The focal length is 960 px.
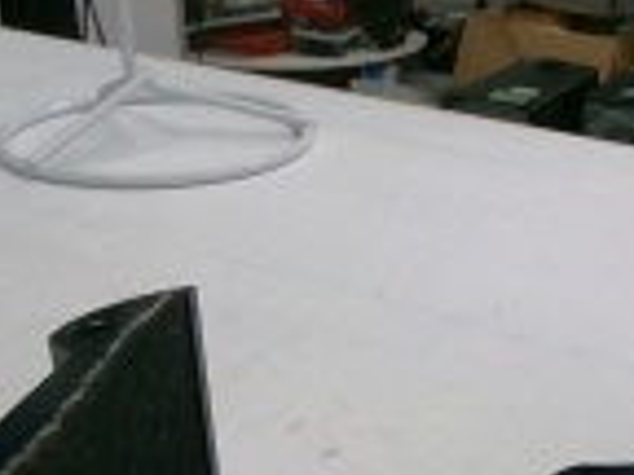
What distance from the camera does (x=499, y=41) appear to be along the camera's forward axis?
9.498ft

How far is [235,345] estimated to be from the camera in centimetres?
27.7

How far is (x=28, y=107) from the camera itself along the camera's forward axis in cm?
50.5

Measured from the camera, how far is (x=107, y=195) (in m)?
0.394

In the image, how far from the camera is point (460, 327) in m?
0.283

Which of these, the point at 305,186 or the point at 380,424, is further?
the point at 305,186

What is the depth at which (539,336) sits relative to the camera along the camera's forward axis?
0.903 ft

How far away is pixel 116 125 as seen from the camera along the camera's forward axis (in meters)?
0.484

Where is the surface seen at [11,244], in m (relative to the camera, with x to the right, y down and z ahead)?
(-0.101, 0.003, 0.352)

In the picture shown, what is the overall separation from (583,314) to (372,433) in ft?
0.294

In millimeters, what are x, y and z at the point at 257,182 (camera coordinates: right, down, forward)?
(-22, -22, 406)

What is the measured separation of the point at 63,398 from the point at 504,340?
0.695 ft

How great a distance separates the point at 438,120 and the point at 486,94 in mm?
1311

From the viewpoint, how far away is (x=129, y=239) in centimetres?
35.2

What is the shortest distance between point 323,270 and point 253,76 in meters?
0.270

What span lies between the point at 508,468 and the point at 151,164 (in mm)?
252

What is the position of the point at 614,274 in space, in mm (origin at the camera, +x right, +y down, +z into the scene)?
(101, 12, 313)

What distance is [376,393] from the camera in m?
0.251

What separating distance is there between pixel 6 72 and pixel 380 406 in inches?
16.02
